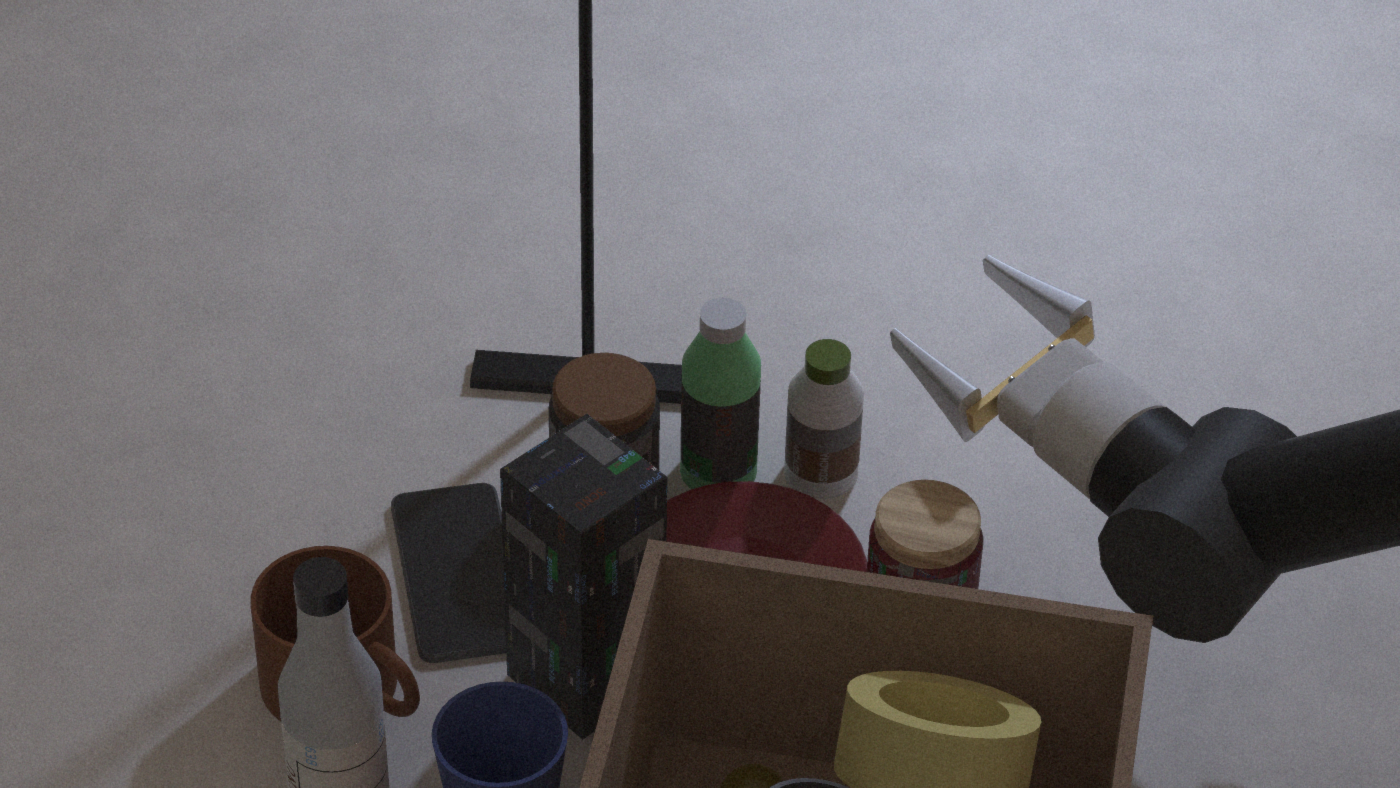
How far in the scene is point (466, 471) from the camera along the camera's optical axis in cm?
231.9

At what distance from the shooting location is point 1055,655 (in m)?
2.035

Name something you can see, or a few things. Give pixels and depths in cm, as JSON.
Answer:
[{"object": "phone", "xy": [453, 570], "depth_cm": 224.4}]

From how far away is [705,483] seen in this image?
7.540 ft

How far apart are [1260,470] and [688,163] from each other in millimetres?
661

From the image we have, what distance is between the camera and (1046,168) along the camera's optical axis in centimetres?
254.9

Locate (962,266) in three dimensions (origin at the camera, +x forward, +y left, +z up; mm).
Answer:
(2471, -188, 91)

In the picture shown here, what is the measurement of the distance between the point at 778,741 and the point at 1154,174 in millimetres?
624

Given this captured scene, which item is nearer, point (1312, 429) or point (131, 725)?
point (131, 725)

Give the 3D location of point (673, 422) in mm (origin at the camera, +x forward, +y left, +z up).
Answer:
(2355, 18, -19)

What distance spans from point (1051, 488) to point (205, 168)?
0.676 m

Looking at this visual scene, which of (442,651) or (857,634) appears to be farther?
(442,651)

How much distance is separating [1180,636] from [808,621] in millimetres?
224

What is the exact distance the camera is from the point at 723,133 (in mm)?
2571

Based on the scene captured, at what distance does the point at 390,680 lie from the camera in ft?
7.100

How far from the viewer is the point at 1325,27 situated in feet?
8.766

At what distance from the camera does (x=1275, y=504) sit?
2005 mm
